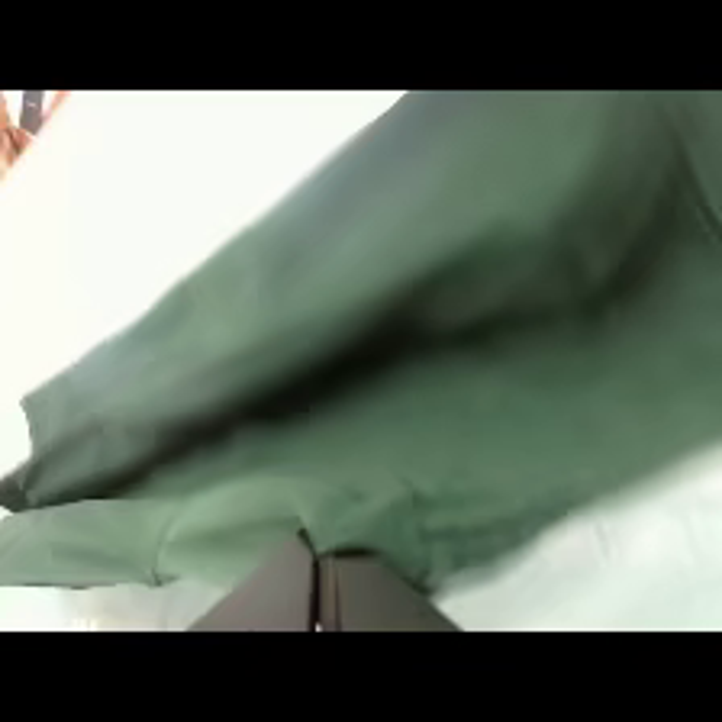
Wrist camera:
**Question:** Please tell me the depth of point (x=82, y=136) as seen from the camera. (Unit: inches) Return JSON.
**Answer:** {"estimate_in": 25.4}

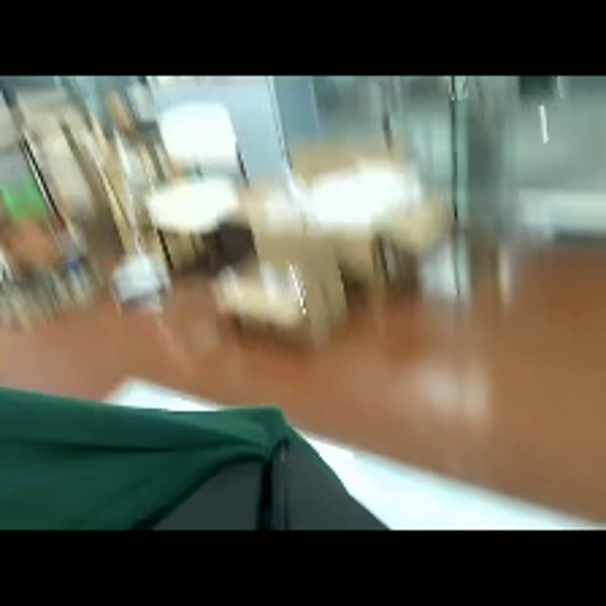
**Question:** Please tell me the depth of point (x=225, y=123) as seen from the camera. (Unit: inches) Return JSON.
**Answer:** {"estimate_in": 102.7}

